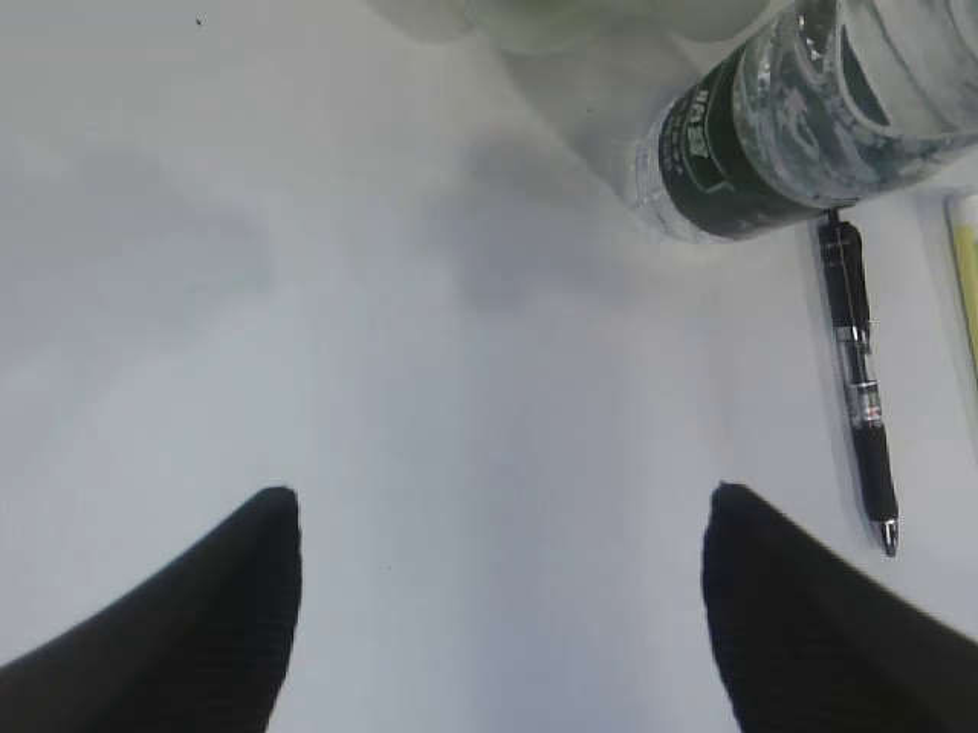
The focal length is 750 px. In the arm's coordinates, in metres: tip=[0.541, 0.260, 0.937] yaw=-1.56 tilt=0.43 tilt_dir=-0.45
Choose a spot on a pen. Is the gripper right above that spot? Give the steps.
Pen: at (861, 384)
Where the gripper would land: (412, 432)
Offset right in the image ≈ 0.180 m
Offset up in the image ≈ 0.018 m
Image right, in the arm's axes = (cos(yaw), sin(yaw)) = (cos(-1.56), sin(-1.56)) = (0.011, -1.000)
Image up, in the arm's axes = (-sin(yaw), cos(yaw)) = (1.000, 0.011)
Move = offset right × image right + offset up × image up = 0.180 × (0.011, -1.000) + 0.018 × (1.000, 0.011) = (0.020, -0.180) m
Goal = tip + move = (0.541, 0.260) + (0.020, -0.180) = (0.561, 0.080) m
Length of the move = √(0.020² + (-0.180)²) = 0.181 m
Lined up (within 0.02 m)? 0.181 ≥ 0.02, so no
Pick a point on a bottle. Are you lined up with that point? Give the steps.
Bottle: at (795, 124)
Where the gripper would land: (412, 432)
Offset right in the image ≈ 0.086 m
Offset up in the image ≈ 0.088 m
Image right, in the arm's axes = (cos(yaw), sin(yaw)) = (cos(-1.56), sin(-1.56)) = (0.011, -1.000)
Image up, in the arm's axes = (-sin(yaw), cos(yaw)) = (1.000, 0.011)
Move = offset right × image right + offset up × image up = 0.086 × (0.011, -1.000) + 0.088 × (1.000, 0.011) = (0.089, -0.085) m
Goal = tip + move = (0.541, 0.260) + (0.089, -0.085) = (0.630, 0.175) m
Length of the move = √(0.089² + (-0.085)²) = 0.123 m
Lined up (within 0.02 m)? 0.123 ≥ 0.02, so no
